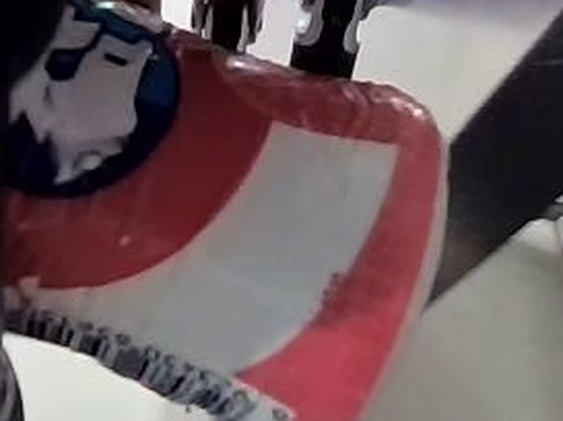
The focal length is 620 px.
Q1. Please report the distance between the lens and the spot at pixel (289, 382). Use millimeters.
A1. Roughly 96 millimeters from the viewpoint.

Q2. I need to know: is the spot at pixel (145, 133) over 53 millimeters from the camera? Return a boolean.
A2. True

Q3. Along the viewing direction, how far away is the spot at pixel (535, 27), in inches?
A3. I'd estimate 6.7 inches.

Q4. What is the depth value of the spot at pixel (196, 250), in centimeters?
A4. About 8.8 centimeters from the camera.

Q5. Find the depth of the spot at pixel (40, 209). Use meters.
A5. About 0.083 meters from the camera.

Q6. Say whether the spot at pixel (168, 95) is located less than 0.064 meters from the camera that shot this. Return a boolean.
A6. False

